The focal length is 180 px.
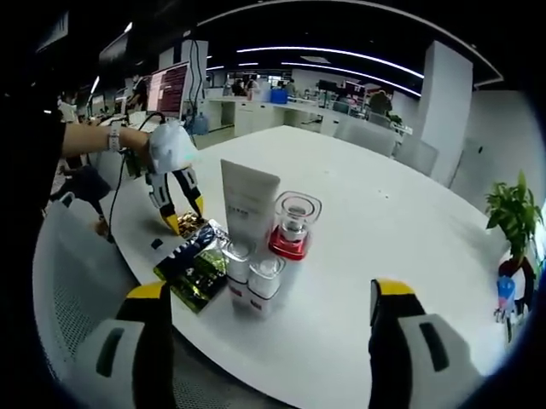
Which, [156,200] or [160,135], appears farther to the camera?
[156,200]

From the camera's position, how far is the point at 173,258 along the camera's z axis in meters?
0.27

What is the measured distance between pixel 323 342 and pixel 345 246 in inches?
7.56

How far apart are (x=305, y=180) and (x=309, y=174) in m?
0.04

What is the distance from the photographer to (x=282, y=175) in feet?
1.78

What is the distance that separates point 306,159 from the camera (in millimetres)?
659

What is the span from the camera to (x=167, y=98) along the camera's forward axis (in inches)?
20.55

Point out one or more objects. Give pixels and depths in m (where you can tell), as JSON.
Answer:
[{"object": "mesh chair", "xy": [68, 290]}, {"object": "gold sachet", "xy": [189, 227], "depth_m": 0.334}, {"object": "white tube", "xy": [249, 204], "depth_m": 0.159}, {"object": "flat sachets", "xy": [194, 266], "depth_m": 0.260}, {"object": "potted plant", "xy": [512, 221]}]

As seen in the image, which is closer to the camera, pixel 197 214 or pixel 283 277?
pixel 283 277

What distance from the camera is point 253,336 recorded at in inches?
7.29

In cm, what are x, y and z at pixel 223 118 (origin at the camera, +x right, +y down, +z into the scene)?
(-105.0, -191.7, 358.7)

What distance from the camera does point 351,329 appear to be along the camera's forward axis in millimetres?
192

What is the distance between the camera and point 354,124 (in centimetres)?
112.8

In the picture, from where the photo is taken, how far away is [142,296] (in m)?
0.07

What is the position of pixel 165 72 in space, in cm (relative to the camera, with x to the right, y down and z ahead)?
(-43.4, -54.1, 48.8)

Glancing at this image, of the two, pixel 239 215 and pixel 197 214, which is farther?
pixel 197 214

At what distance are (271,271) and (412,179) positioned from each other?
88.4 cm

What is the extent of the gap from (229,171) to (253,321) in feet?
0.63
